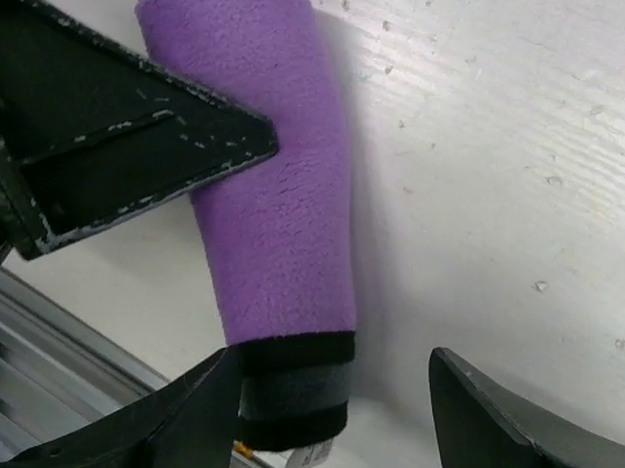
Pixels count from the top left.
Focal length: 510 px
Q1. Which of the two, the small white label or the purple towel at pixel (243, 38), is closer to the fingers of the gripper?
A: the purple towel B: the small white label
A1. B

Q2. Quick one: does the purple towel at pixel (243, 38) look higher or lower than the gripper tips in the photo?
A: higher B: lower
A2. A

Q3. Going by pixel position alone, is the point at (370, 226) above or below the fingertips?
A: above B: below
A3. A

